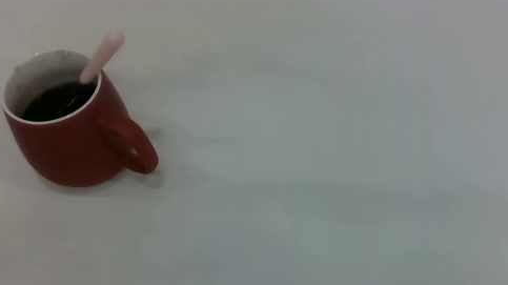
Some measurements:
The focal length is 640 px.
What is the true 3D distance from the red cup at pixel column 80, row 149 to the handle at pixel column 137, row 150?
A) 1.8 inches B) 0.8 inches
A) 1.8 inches

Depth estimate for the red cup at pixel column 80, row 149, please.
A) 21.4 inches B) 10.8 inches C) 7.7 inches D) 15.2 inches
A) 21.4 inches

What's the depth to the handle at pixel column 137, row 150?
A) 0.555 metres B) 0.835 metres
A) 0.555 metres

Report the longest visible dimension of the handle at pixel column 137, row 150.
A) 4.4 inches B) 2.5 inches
B) 2.5 inches

